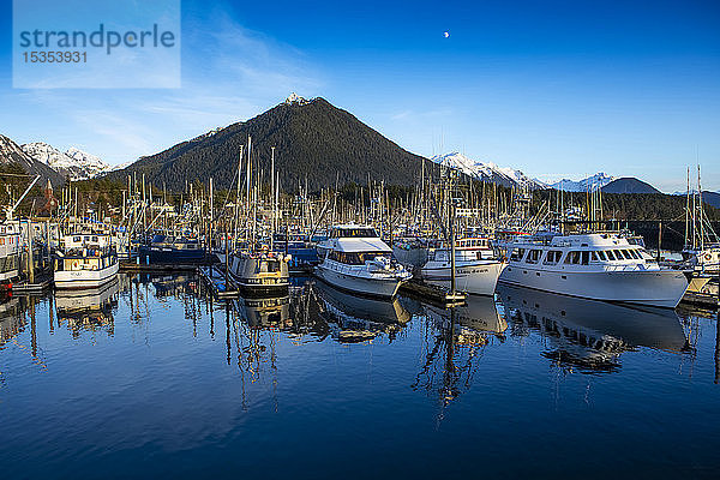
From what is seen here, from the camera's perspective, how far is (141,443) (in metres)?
16.3

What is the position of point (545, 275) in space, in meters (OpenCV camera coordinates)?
(17.01, 3.25, 47.66)

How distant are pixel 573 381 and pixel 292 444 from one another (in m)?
13.0

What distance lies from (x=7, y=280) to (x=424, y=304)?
3831 cm

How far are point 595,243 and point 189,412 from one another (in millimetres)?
35484

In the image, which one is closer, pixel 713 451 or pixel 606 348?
pixel 713 451

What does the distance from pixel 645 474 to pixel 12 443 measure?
18984 millimetres

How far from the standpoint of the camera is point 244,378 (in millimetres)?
23047

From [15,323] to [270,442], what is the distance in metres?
27.3

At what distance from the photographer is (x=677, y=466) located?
14.9 m

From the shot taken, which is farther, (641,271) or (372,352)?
(641,271)

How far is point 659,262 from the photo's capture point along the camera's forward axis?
4728 centimetres

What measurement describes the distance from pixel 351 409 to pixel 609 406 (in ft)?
31.9

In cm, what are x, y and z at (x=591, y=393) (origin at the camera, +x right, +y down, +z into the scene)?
(939, 622, 2111)

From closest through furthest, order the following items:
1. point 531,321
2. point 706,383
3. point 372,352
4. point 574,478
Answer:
point 574,478
point 706,383
point 372,352
point 531,321

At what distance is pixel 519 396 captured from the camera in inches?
818

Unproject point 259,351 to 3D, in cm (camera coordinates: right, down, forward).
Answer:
(-540, 599, 2802)

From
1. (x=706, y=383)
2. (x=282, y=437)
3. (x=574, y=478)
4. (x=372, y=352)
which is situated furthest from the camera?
(x=372, y=352)

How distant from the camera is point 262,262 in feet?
152

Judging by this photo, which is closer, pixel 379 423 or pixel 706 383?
pixel 379 423

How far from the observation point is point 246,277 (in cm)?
4659

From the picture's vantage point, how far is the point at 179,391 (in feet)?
69.5

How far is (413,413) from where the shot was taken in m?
19.0
